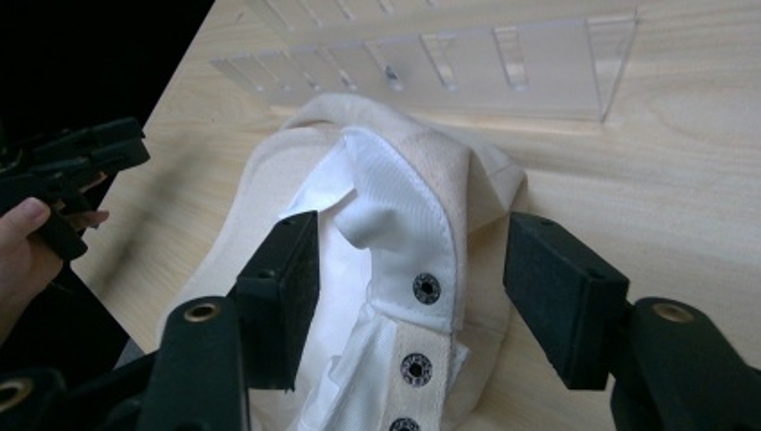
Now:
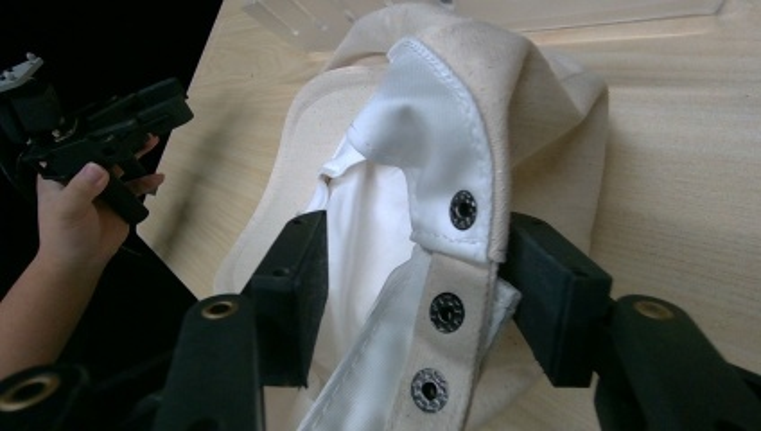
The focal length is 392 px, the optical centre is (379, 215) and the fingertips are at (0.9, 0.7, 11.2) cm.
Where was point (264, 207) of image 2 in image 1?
[217, 251]
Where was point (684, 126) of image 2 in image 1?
[580, 208]
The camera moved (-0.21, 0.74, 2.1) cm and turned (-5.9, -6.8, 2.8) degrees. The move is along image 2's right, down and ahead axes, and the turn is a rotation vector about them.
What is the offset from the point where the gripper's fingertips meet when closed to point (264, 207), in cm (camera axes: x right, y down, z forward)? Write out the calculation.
Same point in image 1: (217, 251)
Lens distortion: small
Corrected for the turn = (217, 251) rotated by (5.9, 6.8, -2.8) degrees = (271, 216)
Disparity in y = 216 - 207 = 9 px, too small to triangulate
Depth ≈ 30.4 cm
Right of the camera = (x - centre x) · depth / focal length = (264 - 379) · 30.4 / 392 = -8.9 cm
Down from the camera = (y - centre y) · depth / focal length = (207 - 215) · 30.4 / 392 = -0.6 cm
Offset = (right, down, depth) - fingertips = (-8.9, -0.6, 30.4) - (0.9, 0.7, 11.2) = (-9.8, -1.3, 19.2) cm
Between the fingers? no
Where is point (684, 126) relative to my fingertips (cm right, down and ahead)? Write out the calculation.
Same point in image 1: (580, 208)
Lens distortion: small
Corrected for the turn = (580, 208) rotated by (5.9, 6.8, -2.8) degrees = (643, 154)
Disparity in x = 643 - 684 = -41 px
Pixels from centre = 643 - 379 = 264 px
Depth = (focal length · move right - pixels from centre · move ahead) / disparity = (392 · (-0.21) - 264 · 2.1) / (-41) = (-82.32 - 554.4) / (-41) = -636.72 / (-41) = 15.5 cm
Right of the camera = (x - centre x) · depth / focal length = (684 - 379) · 15.5 / 392 = 12.1 cm
Down from the camera = (y - centre y) · depth / focal length = (126 - 215) · 15.5 / 392 = -3.5 cm
Offset = (right, down, depth) - fingertips = (12.1, -3.5, 15.5) - (0.9, 0.7, 11.2) = (11.2, -4.2, 4.3) cm
Between the fingers? no
